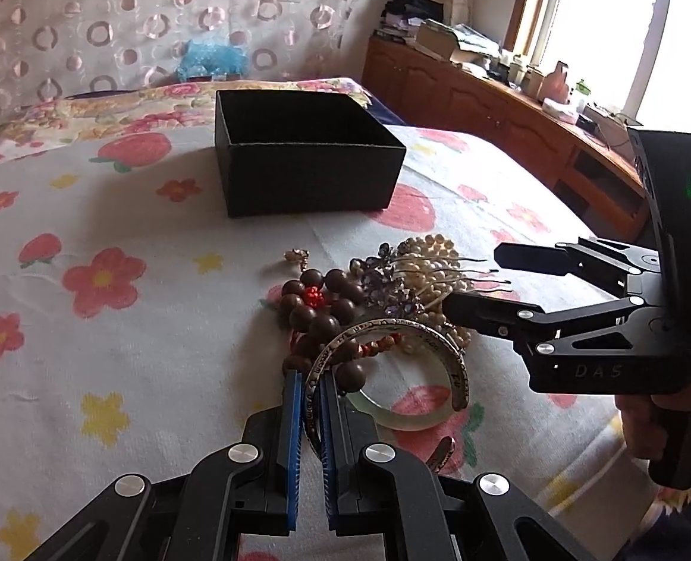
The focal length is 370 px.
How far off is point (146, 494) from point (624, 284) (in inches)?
9.16

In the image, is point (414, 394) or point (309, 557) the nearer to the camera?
point (309, 557)

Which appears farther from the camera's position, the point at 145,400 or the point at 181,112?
the point at 181,112

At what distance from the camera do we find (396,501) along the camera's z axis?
0.06 m

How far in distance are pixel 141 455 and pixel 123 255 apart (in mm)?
131

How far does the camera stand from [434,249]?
25.2 cm

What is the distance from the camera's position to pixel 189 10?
1437 mm

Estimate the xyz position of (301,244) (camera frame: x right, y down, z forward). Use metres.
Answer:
(-0.029, -0.024, 0.240)

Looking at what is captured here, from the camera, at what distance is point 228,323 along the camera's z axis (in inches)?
7.22

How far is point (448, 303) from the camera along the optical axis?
184 millimetres

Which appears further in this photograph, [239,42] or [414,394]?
[239,42]

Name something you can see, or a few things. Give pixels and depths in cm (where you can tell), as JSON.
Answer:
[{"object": "pale green bangle", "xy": [388, 415]}, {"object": "wooden cabinet", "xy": [489, 100], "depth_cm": 138.5}, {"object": "blue toy", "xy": [210, 58], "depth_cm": 164.6}, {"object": "silver cuff bracelet", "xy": [406, 344]}]

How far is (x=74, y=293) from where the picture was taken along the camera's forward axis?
0.17m

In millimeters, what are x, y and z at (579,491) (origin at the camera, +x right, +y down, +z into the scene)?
(136, 116, 149)

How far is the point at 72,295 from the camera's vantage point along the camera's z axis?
0.17 meters

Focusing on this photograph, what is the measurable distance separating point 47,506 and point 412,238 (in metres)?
0.28

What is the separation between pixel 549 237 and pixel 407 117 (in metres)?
1.79

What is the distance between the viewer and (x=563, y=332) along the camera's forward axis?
0.14m
